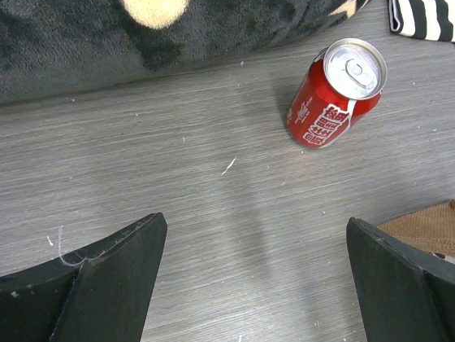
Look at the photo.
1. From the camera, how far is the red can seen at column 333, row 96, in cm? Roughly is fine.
That's 25 centimeters.
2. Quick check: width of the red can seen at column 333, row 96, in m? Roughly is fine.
Looks like 0.06 meters.
